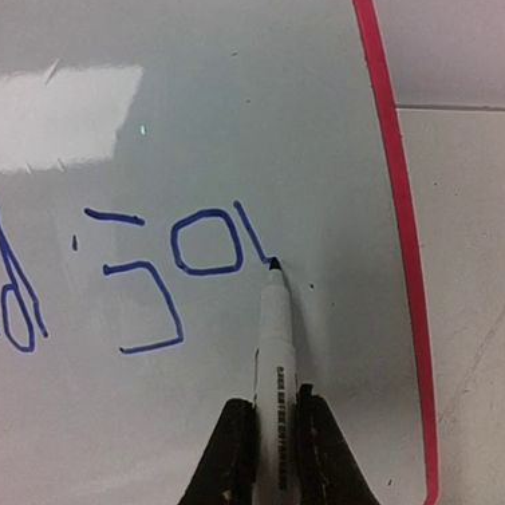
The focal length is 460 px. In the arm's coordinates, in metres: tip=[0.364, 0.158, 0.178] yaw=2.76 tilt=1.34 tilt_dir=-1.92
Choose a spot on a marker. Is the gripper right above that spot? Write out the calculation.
Marker: pixel (277, 489)
Where the gripper would land: (283, 417)
Gap right in the image: about 0.001 m
Gap up in the image: about -0.020 m
Image right, in the arm's axes = (cos(yaw), sin(yaw)) = (cos(2.76), sin(2.76)) = (-0.928, 0.372)
Image up, in the arm's axes = (-sin(yaw), cos(yaw)) = (-0.372, -0.928)
Move = gap right * image right + gap up * image up = 0.001 * (-0.928, 0.372) + (-0.020) * (-0.372, -0.928) = (0.007, 0.019) m
Goal = tip + move = (0.364, 0.158) + (0.007, 0.019) = (0.371, 0.177) m
Distance to move = sqrt(0.007^2 + 0.019^2) = 0.02025 m
Lined up (within 0.02 m)? 0.02025 >= 0.02, so no
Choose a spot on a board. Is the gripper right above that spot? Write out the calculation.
Board: pixel (138, 107)
Where the gripper would land: (283, 417)
Gap right in the image: about -0.035 m
Gap up in the image: about 0.070 m
Image right, in the arm's axes = (cos(yaw), sin(yaw)) = (cos(2.76), sin(2.76)) = (-0.928, 0.372)
Image up, in the arm's axes = (-sin(yaw), cos(yaw)) = (-0.372, -0.928)
Move = gap right * image right + gap up * image up = -0.035 * (-0.928, 0.372) + 0.070 * (-0.372, -0.928) = (0.006, -0.078) m
Goal = tip + move = (0.364, 0.158) + (0.006, -0.078) = (0.370, 0.080) m
Distance to move = sqrt(0.006^2 + (-0.078)^2) = 0.078 m
Lined up (within 0.02 m)? 0.078 >= 0.02, so no
